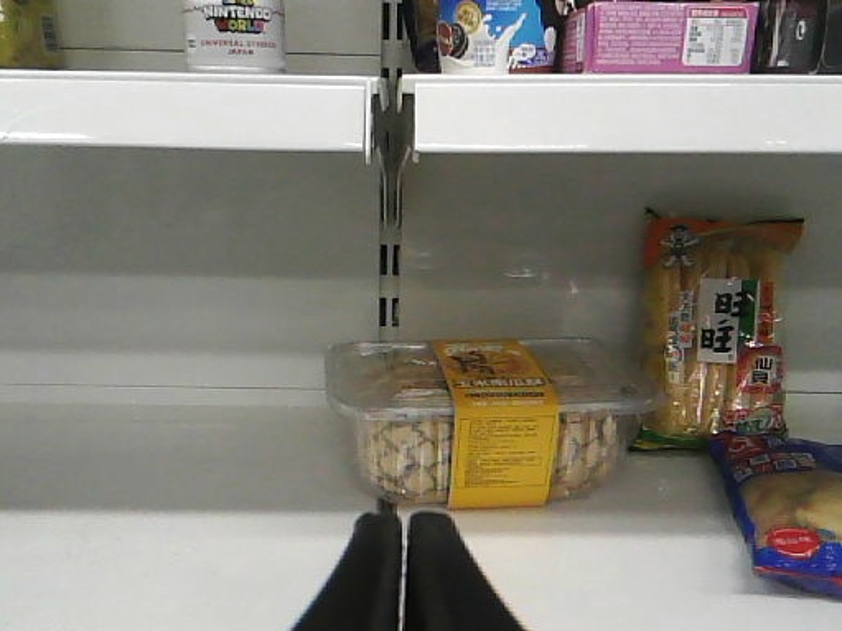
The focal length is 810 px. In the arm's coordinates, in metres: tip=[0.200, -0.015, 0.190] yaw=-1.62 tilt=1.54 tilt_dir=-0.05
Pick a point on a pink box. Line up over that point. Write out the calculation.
Pink box: at (628, 37)
Spot straight below the gripper: below the picture
Gap right in the picture ≈ 0.114 m
Gap up in the picture ≈ 0.346 m
Picture right, in the arm's axes = (cos(yaw), sin(yaw)) = (cos(-1.62), sin(-1.62)) = (-0.049, -0.999)
Picture up, in the arm's axes = (-sin(yaw), cos(yaw)) = (0.999, -0.049)
Move = gap right × picture right + gap up × picture up = 0.114 × (-0.049, -0.999) + 0.346 × (0.999, -0.049) = (0.340, -0.131) m
Target = tip + move = (0.200, -0.015) + (0.340, -0.131) = (0.540, -0.146) m
Distance to move = √(0.340² + (-0.131)²) = 0.364 m
Lined up to begin with (within 0.02 m)? 0.364 ≥ 0.02, so no
